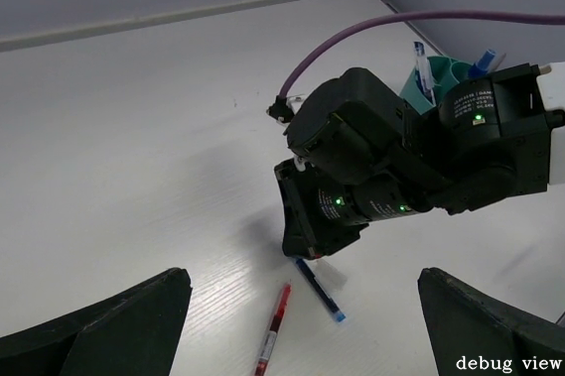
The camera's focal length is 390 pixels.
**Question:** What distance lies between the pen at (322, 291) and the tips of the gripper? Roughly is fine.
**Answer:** 30 cm

